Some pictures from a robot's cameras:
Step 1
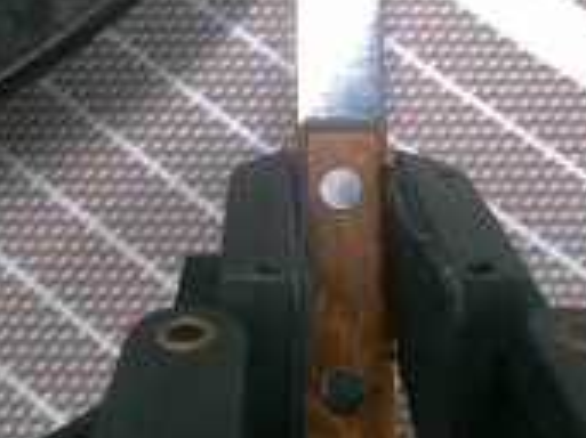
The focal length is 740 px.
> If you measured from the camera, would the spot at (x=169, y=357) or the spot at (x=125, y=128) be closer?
spot at (x=169, y=357)
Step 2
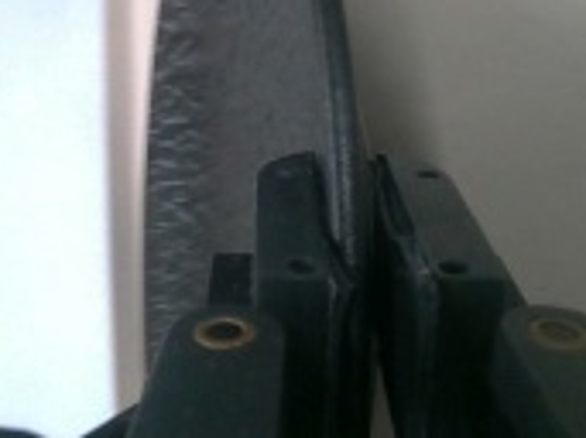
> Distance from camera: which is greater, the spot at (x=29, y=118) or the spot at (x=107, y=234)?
spot at (x=29, y=118)
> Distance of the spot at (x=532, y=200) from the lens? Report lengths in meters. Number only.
0.160
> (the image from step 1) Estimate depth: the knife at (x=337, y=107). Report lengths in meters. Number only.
0.097
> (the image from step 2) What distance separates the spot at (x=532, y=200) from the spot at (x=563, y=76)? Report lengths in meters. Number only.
0.027
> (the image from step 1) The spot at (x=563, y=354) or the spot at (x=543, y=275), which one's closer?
spot at (x=563, y=354)
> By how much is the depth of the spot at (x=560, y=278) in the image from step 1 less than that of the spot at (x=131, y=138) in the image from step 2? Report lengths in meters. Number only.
0.167
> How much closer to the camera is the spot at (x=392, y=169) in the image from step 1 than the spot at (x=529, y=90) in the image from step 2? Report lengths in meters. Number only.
0.067
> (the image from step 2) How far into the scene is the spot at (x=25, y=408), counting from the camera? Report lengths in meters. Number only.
0.359
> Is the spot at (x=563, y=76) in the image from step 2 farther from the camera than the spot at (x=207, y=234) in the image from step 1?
yes
